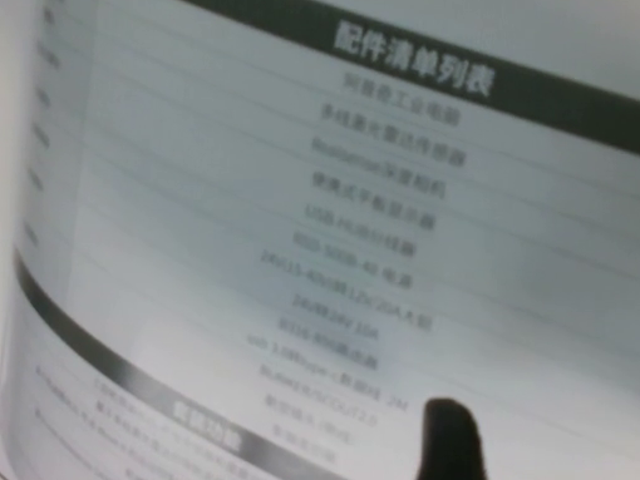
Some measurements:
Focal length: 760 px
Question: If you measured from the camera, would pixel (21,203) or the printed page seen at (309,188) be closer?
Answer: The printed page seen at (309,188) is the nearer one.

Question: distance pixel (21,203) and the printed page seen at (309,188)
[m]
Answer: roughly 0.085 m

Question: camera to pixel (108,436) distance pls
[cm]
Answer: Maybe 16.6 cm.

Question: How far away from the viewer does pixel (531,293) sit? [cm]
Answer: 11.2 cm or so.

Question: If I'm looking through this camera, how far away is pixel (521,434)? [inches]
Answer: Close to 4.7 in.

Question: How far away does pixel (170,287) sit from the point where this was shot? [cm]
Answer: Close to 14.6 cm.

